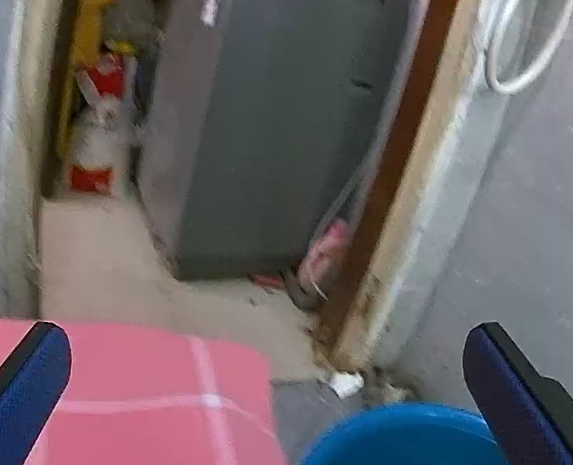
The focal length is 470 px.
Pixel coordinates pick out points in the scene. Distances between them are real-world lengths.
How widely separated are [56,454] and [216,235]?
37.00 inches

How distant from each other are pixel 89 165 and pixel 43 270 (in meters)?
0.468

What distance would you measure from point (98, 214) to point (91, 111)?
1.057 ft

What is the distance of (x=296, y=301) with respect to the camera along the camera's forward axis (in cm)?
122.1

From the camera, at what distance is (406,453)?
1.390ft

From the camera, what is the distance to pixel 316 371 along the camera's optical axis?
3.341 ft

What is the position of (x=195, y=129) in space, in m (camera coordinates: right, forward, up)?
(-0.200, 1.002, 0.225)

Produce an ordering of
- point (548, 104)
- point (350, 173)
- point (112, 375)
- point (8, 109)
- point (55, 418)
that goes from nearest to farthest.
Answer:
point (55, 418) < point (112, 375) < point (8, 109) < point (548, 104) < point (350, 173)

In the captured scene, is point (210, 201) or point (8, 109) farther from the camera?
point (210, 201)

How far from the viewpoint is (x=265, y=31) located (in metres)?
0.920

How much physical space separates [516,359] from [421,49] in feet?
2.708

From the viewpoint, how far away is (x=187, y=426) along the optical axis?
0.782 ft

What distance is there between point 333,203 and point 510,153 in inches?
20.73

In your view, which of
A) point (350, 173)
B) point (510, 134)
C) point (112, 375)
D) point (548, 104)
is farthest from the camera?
point (350, 173)

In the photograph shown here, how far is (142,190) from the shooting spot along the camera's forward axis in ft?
4.549

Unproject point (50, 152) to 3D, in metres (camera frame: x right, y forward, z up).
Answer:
(-0.724, 1.294, 0.236)

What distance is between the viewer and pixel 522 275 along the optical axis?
0.750 meters

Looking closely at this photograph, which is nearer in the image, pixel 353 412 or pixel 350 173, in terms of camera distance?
pixel 353 412

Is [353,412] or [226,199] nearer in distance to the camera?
[353,412]

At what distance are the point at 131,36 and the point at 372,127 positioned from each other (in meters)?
0.832

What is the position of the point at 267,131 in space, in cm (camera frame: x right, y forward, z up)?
(-4.3, 104.5, 22.9)

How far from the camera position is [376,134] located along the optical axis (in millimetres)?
1175

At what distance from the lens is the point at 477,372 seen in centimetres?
10.4
